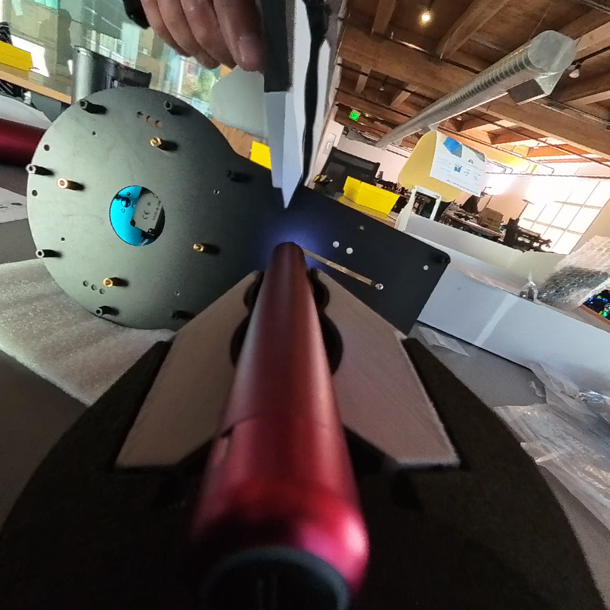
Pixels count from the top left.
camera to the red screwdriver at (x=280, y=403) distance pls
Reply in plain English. In this image, the depth of the red screwdriver at (x=280, y=403) is roughly 5.4 cm.
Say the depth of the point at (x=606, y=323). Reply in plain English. The estimated depth of the point at (x=606, y=323) from the camera is 53.5 cm.
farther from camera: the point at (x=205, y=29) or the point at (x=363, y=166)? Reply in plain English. Comparing the point at (x=363, y=166) and the point at (x=205, y=29), the more distant object is the point at (x=363, y=166).
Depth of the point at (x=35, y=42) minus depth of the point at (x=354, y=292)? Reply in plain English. Along the depth axis, the point at (x=35, y=42) lies beyond the point at (x=354, y=292) by 346.6 cm.
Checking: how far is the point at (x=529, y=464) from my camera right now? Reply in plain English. Seen from the camera, the point at (x=529, y=464) lies at a depth of 6.4 cm.
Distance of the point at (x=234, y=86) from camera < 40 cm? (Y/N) Y
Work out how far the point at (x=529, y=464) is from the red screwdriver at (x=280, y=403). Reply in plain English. The 3D distance between the point at (x=529, y=464) and the red screwdriver at (x=280, y=403) comes to 5.0 cm.
